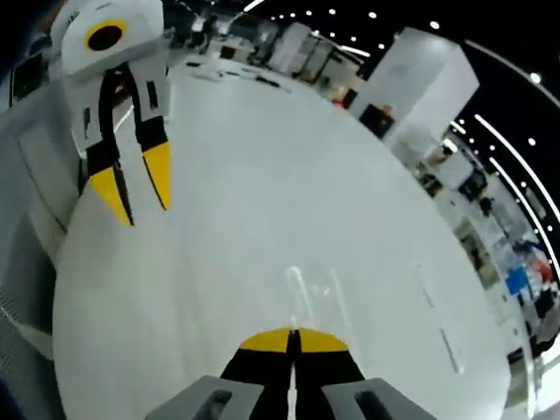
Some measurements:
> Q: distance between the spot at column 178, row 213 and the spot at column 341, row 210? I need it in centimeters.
28.6 centimeters.
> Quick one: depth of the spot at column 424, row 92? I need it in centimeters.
183.7 centimeters.
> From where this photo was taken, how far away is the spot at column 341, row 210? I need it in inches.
15.3 inches.
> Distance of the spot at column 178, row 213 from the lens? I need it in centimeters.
23.8 centimeters.
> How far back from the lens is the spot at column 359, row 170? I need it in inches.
22.9 inches.
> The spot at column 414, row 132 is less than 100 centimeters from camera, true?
No.
